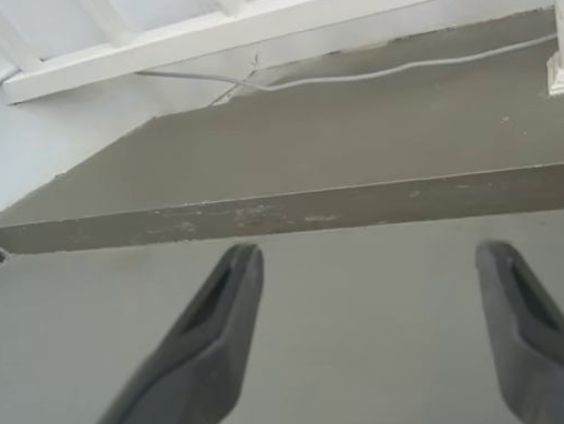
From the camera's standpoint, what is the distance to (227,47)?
72.4 cm

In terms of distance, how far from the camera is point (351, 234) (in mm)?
707

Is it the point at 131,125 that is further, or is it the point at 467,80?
the point at 131,125

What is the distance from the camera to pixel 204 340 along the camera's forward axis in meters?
0.081

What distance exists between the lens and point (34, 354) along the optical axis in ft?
2.748

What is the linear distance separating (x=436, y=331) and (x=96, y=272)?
57.5 centimetres

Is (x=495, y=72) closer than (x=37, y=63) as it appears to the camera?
Yes

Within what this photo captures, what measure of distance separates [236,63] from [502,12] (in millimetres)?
456

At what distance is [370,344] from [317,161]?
0.262m

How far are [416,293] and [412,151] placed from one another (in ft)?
0.578

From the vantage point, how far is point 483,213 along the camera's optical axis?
2.044 feet

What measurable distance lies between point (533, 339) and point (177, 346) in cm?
5.3

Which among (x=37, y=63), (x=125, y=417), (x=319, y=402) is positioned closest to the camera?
(x=125, y=417)

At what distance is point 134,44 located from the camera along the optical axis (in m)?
0.779

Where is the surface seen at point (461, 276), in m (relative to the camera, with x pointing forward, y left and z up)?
(0.588, -0.200, -0.073)

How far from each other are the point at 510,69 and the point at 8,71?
0.764 metres

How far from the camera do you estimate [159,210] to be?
2.694ft

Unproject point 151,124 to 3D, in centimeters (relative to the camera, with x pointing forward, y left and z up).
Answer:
(102.5, 23.5, 15.8)

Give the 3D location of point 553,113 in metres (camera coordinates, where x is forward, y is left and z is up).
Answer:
(0.593, -0.311, 0.113)

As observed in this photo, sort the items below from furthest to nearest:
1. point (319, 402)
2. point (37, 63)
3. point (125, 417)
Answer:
point (37, 63) > point (319, 402) > point (125, 417)

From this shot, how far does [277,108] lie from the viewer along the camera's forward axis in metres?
0.875

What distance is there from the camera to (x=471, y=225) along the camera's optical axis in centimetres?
62.9

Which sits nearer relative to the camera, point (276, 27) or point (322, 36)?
point (276, 27)
